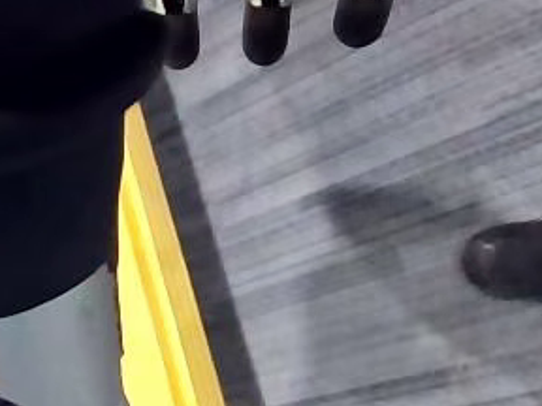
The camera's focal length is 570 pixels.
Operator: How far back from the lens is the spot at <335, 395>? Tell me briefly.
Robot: Depth: 63.2 cm.
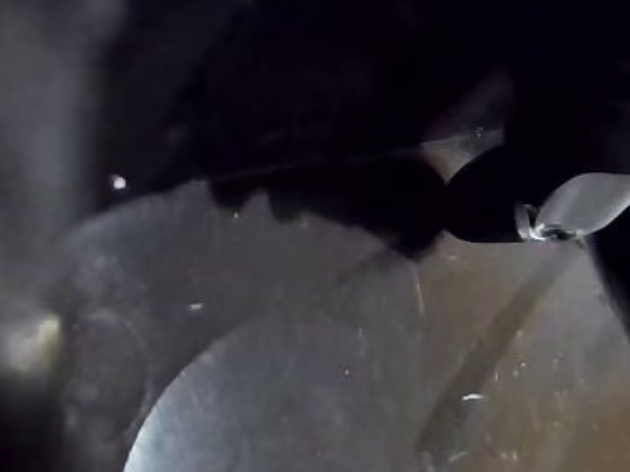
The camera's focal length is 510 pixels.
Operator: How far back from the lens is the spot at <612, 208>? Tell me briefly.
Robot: Depth: 8.6 cm.
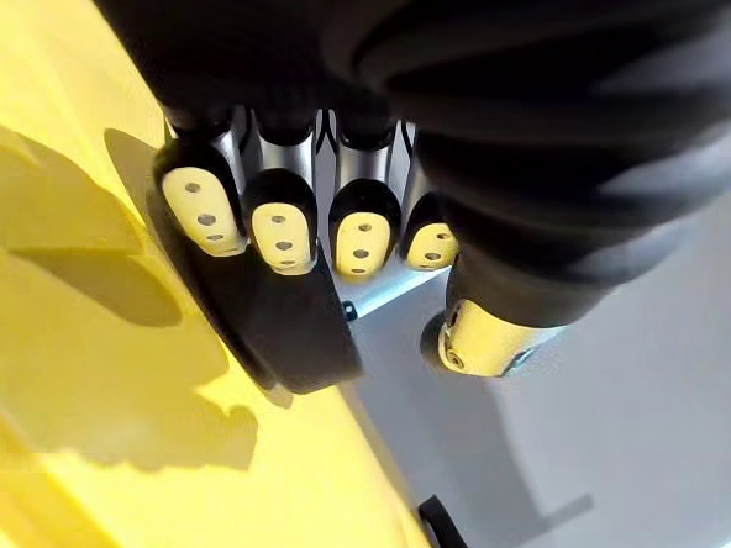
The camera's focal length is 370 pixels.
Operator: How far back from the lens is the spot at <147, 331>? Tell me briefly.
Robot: Depth: 13.5 cm.
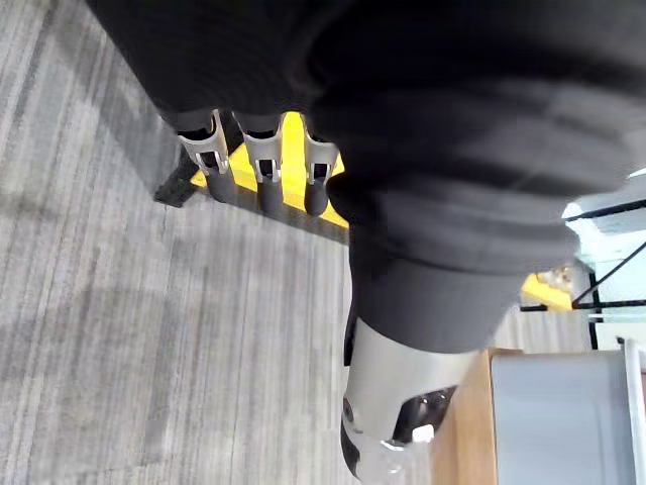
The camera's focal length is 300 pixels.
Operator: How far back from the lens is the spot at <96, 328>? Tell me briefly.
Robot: Depth: 47.1 cm.
